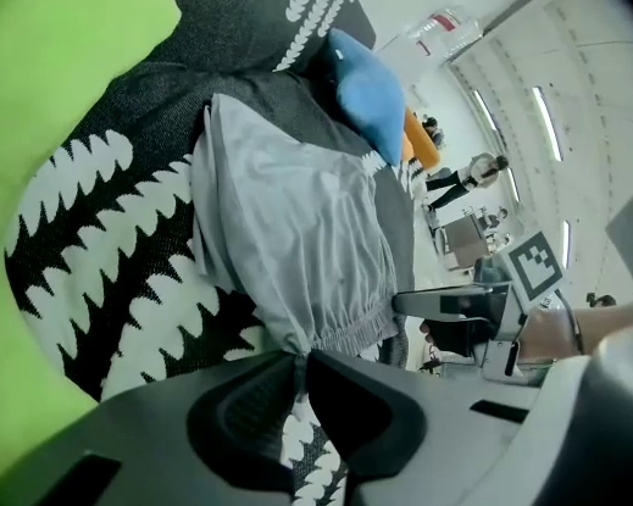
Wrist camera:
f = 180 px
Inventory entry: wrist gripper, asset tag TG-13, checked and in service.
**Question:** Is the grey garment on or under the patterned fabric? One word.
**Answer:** On

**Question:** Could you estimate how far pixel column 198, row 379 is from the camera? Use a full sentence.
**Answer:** The distance from the camera to pixel column 198, row 379 is 2.2 in.

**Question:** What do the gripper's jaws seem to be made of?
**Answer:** Black plastic or rubber

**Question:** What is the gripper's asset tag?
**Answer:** TG-13

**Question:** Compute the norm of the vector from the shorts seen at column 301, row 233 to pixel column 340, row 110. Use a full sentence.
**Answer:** Taking depth into account, the shorts seen at column 301, row 233 and pixel column 340, row 110 are 14.0 in apart.

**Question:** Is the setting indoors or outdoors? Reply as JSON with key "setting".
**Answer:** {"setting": "indoors"}

